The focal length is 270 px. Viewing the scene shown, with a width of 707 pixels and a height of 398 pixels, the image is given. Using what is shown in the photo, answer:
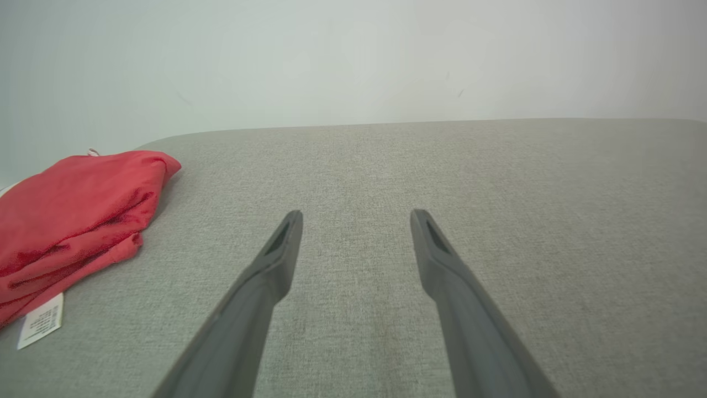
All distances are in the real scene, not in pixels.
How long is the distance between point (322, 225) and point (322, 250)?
0.027 metres

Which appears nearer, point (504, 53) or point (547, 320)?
point (547, 320)

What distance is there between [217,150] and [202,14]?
0.313 metres

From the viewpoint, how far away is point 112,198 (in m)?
0.229

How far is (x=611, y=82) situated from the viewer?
0.561 meters

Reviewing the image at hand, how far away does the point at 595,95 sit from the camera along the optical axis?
57.8 centimetres

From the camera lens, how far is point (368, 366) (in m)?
0.150

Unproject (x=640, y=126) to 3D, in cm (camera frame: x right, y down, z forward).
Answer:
(43.0, -12.6, 37.6)

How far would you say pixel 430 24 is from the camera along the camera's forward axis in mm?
498

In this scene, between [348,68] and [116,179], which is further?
[348,68]

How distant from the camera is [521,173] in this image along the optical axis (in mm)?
277

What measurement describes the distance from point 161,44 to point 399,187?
1.831 feet

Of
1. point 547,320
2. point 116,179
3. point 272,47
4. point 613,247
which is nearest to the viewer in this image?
point 547,320

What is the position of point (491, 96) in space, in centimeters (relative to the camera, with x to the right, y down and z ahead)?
(30.0, -25.0, 57.5)

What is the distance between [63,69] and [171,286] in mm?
651

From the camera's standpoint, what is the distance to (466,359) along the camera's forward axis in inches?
2.47

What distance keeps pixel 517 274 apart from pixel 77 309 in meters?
0.312

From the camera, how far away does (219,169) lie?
1.011ft

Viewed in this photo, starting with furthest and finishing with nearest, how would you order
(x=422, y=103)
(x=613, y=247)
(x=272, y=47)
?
(x=422, y=103)
(x=272, y=47)
(x=613, y=247)

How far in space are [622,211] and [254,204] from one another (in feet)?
1.093

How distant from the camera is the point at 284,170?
297mm

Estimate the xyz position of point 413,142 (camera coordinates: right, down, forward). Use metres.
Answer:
(0.078, -0.089, 0.347)

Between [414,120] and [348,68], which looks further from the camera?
[414,120]
